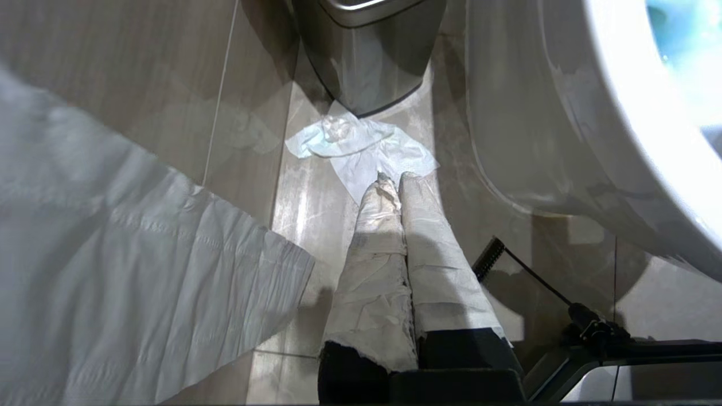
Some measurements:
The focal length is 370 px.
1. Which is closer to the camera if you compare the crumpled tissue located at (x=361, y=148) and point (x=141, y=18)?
Point (x=141, y=18).
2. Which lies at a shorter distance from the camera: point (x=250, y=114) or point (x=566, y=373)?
Point (x=566, y=373).
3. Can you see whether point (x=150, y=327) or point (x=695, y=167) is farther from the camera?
Point (x=695, y=167).
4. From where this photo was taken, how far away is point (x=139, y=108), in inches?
About 11.1 in.
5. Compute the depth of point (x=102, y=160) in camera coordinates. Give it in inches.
About 4.5 in.
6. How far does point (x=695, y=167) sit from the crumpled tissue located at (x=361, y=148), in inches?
About 19.8 in.
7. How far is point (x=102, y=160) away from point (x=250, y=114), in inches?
About 16.7 in.
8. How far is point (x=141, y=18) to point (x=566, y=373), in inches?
About 20.4 in.
